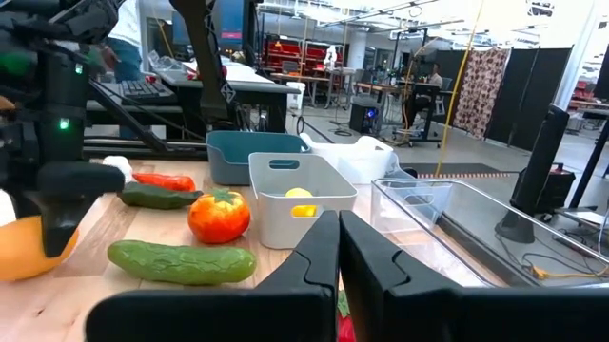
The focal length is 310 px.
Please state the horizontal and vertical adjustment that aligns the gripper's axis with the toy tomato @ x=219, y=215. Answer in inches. left: 4.8, down: 5.3
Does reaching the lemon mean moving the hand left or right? left
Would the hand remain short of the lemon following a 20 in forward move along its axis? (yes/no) No
